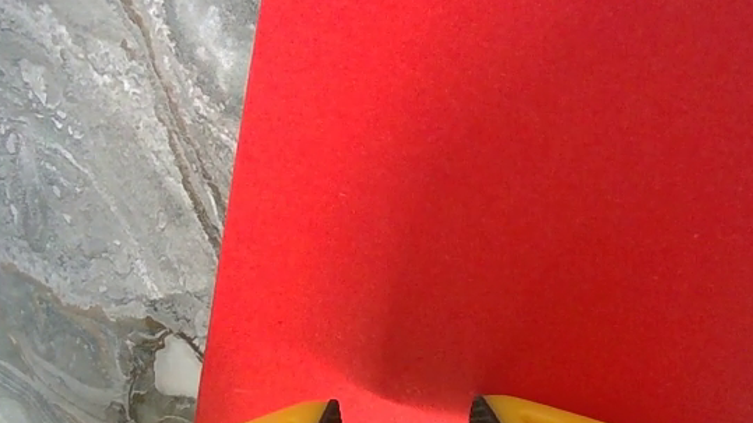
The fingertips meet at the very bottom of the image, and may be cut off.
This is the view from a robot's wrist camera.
In gripper coordinates, the offset from the fingertips to the red sheet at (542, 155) is two centimetres right, five centimetres up and zero centimetres forward.
